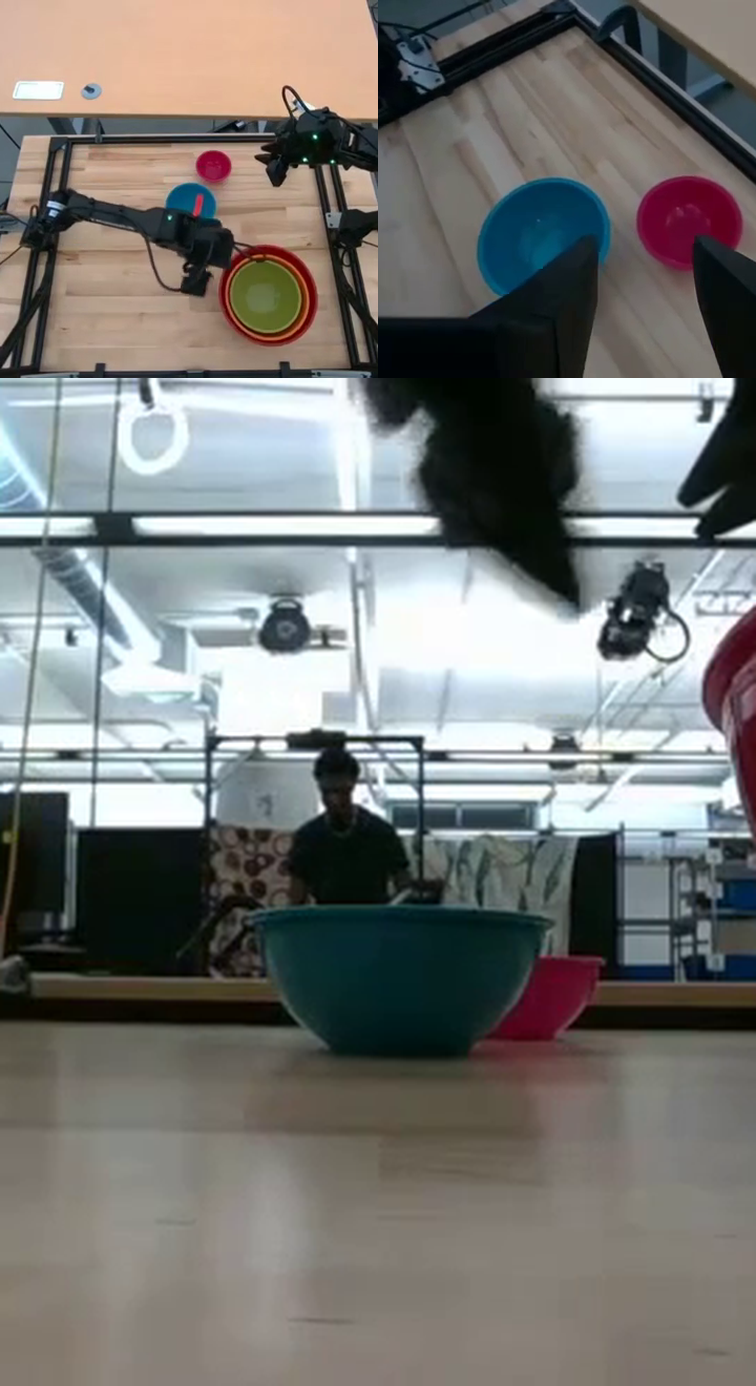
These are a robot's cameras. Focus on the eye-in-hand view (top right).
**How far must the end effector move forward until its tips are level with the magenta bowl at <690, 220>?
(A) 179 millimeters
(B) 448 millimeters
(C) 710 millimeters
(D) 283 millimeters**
(D) 283 millimeters

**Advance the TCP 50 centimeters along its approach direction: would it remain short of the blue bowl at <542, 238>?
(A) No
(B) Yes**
(A) No

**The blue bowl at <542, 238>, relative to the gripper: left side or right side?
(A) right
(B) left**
(B) left

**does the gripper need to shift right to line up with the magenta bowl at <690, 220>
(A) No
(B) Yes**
(B) Yes

